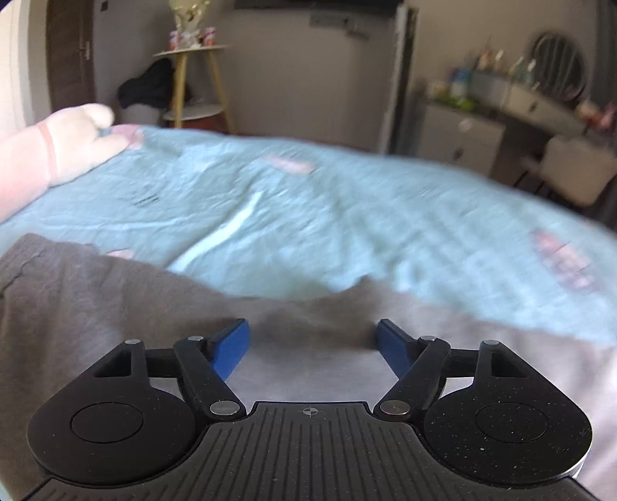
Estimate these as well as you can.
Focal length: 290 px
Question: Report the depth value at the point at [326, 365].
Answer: 161 mm

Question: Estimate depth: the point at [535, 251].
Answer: 298 mm

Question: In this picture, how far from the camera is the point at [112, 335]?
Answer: 149 mm

